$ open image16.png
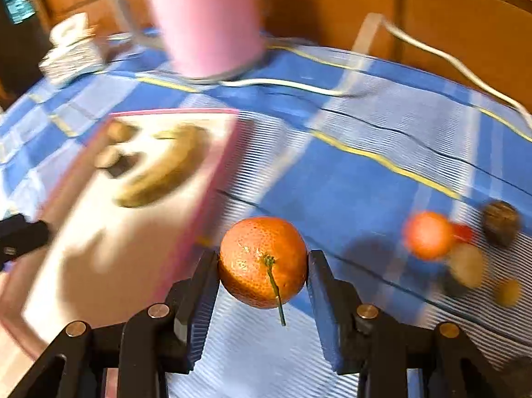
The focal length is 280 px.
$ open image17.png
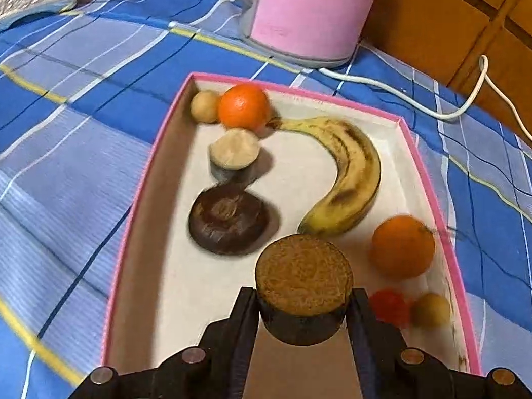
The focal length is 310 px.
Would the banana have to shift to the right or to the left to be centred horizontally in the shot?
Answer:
Left
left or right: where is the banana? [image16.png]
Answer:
Left
